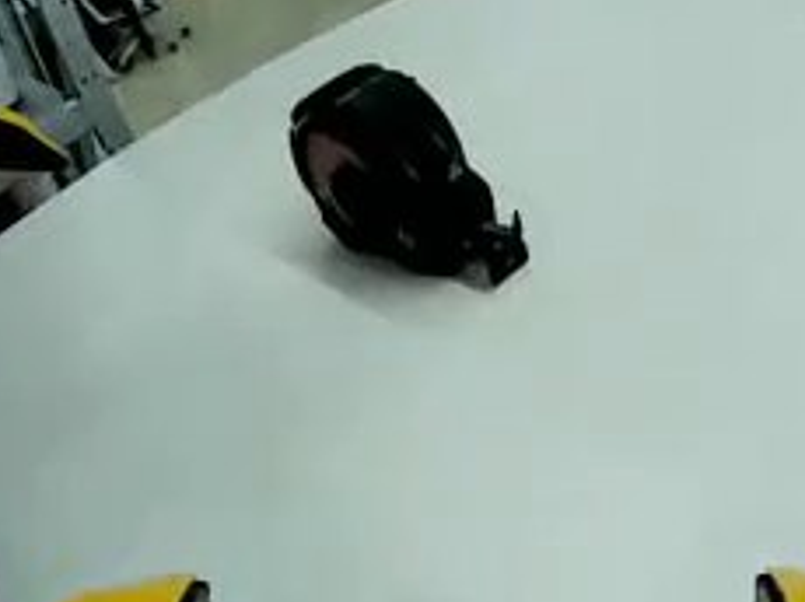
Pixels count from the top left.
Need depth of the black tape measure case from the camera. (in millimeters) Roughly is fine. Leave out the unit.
310
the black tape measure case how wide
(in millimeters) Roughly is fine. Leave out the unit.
101
